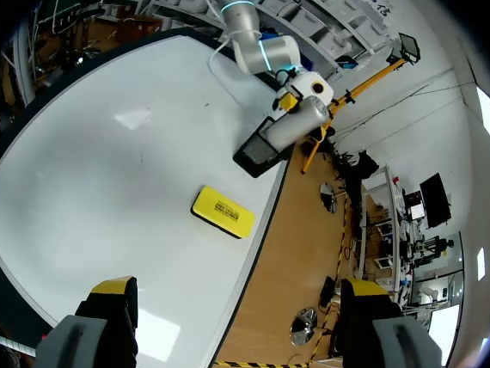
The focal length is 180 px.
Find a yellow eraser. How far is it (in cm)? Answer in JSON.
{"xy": [212, 207], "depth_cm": 30.0}
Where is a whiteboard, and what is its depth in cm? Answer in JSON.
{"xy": [88, 198], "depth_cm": 21.6}
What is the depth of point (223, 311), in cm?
27.3
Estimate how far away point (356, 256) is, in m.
2.010
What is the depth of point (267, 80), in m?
0.592
